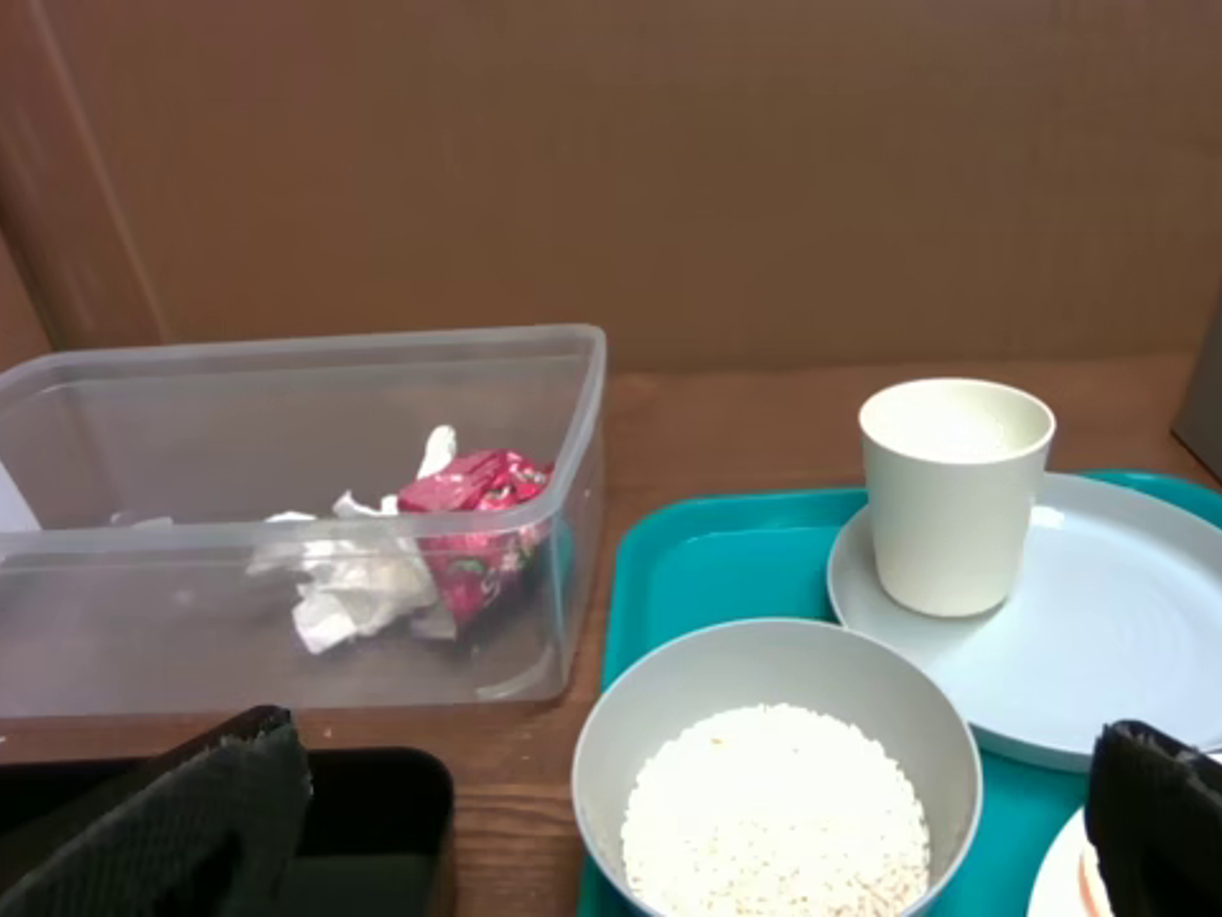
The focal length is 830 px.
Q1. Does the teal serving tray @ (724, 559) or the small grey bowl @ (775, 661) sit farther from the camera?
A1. Probably the teal serving tray.

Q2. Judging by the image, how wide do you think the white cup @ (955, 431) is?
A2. Approximately 6.3 cm.

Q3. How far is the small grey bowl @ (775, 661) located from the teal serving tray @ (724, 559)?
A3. My estimate is 11.4 cm.

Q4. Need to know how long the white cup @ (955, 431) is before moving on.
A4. I'd say 10.1 cm.

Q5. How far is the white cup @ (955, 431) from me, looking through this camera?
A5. It's roughly 36.2 cm from the lens.

